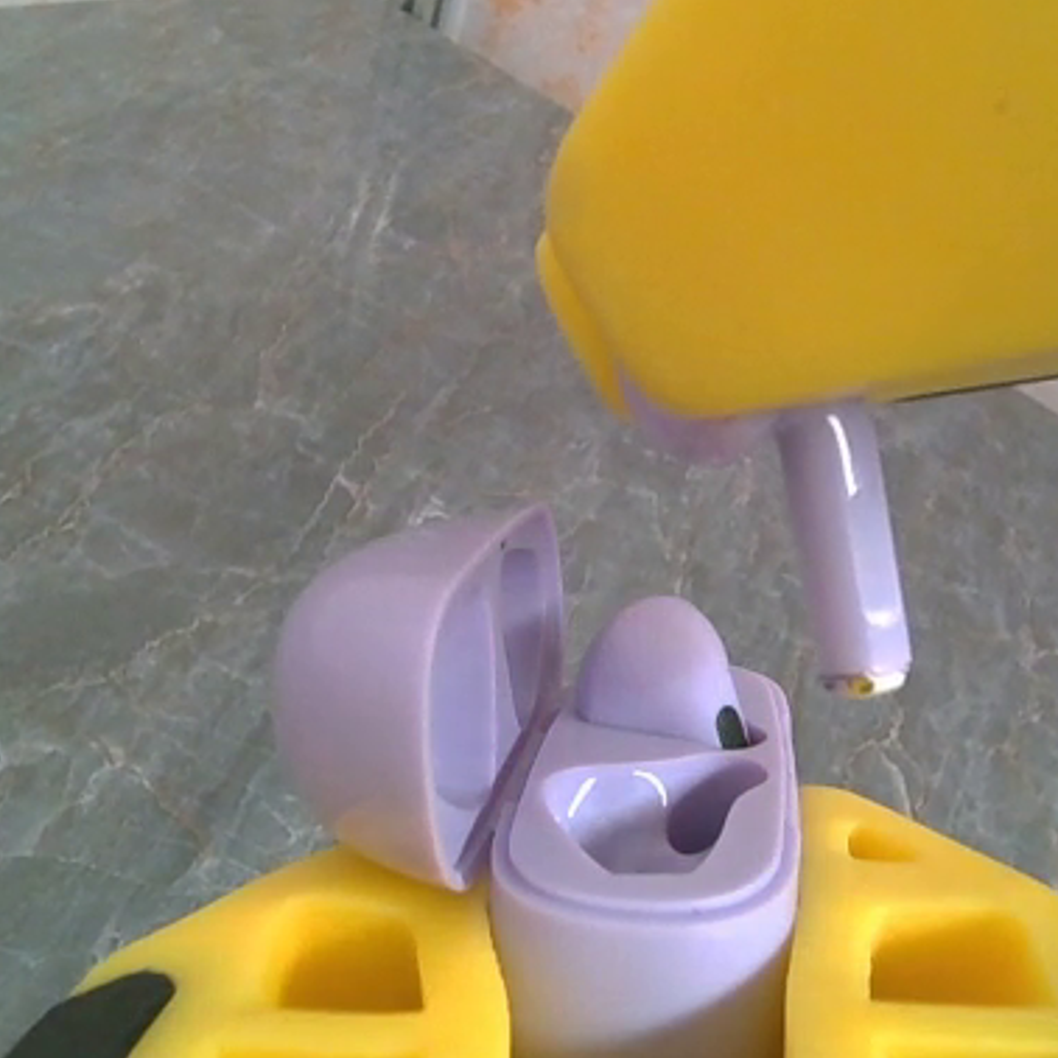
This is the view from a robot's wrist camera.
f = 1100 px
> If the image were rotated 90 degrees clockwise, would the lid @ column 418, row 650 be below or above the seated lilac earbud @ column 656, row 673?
Above
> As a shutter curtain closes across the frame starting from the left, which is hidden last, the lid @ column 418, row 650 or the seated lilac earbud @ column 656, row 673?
The seated lilac earbud
